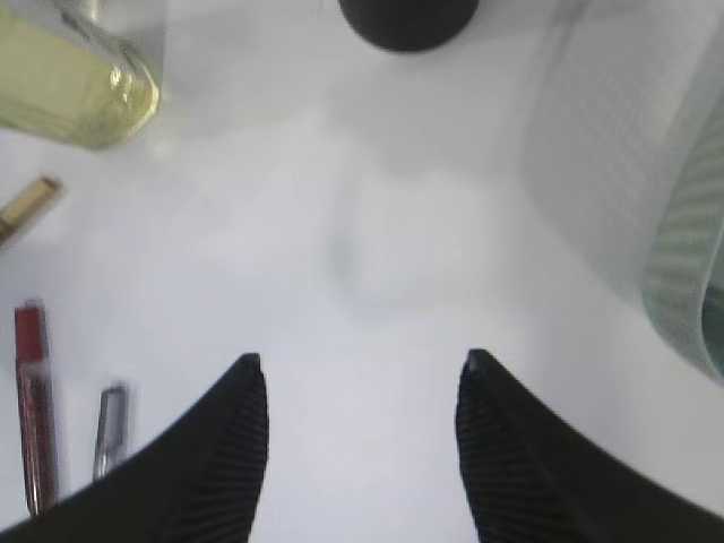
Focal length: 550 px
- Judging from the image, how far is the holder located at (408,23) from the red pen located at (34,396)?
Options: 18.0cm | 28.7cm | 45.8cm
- 28.7cm
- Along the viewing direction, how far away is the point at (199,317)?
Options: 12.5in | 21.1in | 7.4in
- 12.5in
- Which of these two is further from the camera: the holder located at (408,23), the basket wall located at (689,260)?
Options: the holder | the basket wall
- the holder
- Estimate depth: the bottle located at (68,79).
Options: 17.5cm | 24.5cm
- 24.5cm
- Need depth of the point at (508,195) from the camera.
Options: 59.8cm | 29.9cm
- 29.9cm
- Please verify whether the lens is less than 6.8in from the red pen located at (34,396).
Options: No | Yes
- No
